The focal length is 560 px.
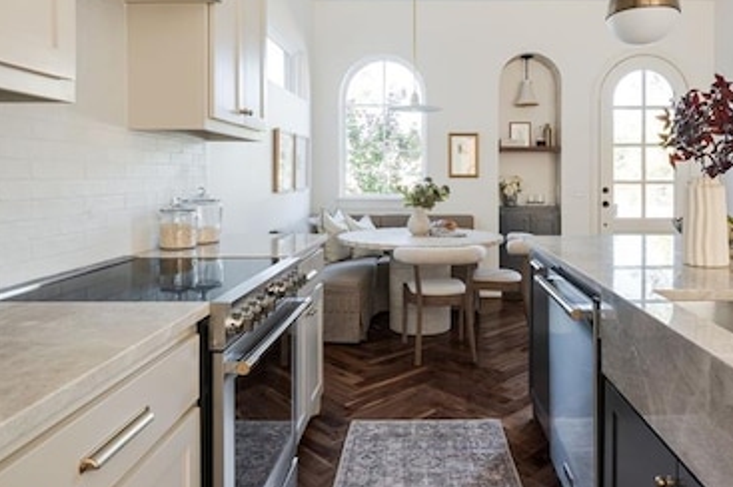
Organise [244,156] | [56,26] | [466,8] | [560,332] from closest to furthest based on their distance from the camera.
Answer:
1. [56,26]
2. [560,332]
3. [244,156]
4. [466,8]

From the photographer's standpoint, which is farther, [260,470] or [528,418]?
[528,418]

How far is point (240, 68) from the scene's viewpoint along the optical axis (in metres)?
2.30

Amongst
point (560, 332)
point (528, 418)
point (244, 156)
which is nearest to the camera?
point (560, 332)

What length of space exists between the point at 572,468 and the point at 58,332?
63.2 inches

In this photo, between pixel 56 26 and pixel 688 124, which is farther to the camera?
pixel 688 124

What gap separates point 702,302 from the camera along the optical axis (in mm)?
1412

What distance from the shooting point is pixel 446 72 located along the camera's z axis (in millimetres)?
5570

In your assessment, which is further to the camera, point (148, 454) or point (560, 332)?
point (560, 332)

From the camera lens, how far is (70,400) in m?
0.89

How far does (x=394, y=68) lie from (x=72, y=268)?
452 cm

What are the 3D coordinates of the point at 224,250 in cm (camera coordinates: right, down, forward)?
(-55, 1, 233)

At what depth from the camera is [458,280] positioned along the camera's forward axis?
157 inches

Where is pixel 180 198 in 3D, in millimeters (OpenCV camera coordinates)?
(-813, -218, 2595)

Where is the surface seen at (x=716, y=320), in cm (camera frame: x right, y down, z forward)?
(94, 20, 143)

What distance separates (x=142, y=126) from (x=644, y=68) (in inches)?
203

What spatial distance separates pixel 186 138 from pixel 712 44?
17.8 feet

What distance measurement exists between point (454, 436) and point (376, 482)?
513 mm

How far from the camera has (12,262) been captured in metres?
1.59

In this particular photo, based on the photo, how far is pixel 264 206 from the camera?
160 inches

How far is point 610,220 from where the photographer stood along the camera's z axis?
553cm

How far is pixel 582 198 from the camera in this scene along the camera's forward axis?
5.54 meters

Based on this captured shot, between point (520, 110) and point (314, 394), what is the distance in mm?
4247
